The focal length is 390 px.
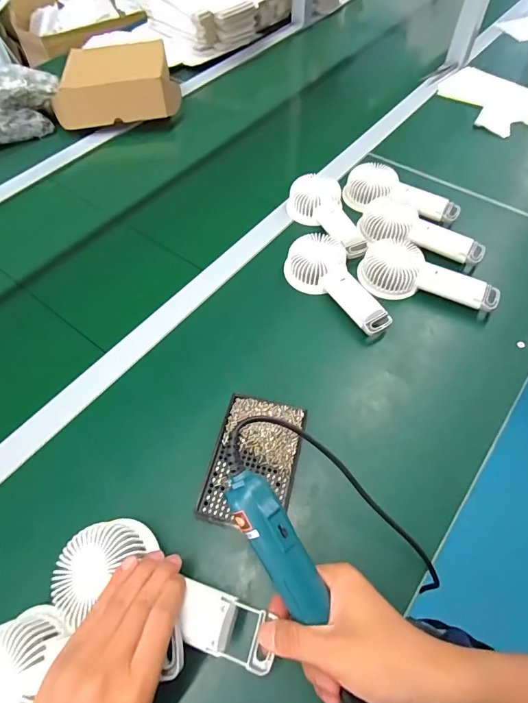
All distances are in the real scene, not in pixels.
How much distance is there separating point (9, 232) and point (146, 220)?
0.225 metres

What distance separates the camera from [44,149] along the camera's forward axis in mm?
808

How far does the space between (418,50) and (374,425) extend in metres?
1.845

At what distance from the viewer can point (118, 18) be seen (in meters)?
1.541

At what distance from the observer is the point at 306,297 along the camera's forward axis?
54.9 cm

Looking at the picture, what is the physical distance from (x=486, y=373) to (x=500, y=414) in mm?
55

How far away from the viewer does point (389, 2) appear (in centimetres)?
145.1

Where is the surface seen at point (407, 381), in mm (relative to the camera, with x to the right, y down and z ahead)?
(176, 37, 477)

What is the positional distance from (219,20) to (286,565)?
1.102 meters

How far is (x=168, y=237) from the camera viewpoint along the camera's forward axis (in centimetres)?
63.6

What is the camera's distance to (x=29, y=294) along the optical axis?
56.3cm

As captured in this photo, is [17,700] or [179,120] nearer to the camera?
[17,700]

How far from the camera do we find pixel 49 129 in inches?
31.16

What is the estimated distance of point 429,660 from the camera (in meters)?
0.262

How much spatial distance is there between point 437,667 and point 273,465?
0.671ft

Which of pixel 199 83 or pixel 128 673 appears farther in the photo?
pixel 199 83

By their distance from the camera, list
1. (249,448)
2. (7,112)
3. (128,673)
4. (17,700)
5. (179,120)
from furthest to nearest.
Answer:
1. (179,120)
2. (7,112)
3. (249,448)
4. (17,700)
5. (128,673)

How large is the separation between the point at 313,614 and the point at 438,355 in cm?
33.9

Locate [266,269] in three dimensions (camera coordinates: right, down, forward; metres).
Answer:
(0.004, -0.122, 0.578)

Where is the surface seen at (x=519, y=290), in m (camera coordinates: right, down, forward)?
(0.357, -0.085, 0.543)

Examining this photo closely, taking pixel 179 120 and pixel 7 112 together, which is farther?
pixel 179 120

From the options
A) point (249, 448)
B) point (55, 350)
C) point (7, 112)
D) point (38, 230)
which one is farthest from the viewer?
point (7, 112)

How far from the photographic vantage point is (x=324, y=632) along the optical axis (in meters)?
0.272
